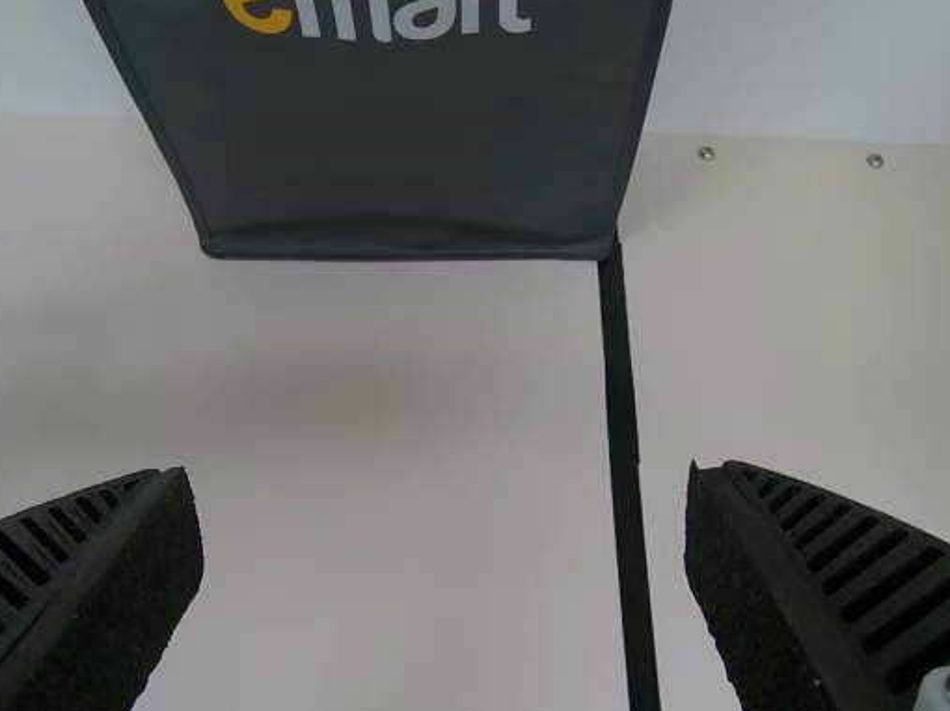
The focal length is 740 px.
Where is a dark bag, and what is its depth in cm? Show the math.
Location: (330, 123)
Opposite edges: (149, 125), (639, 125)
Apparent size = 639 - 149 = 490 px
Real size ≈ 28.8 cm
Depth = focal length × real size / apparent size = 740 × 28.8 / 490 = 43.5 cm
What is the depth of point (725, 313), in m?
0.53
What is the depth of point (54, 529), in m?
0.09
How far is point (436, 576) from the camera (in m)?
0.44
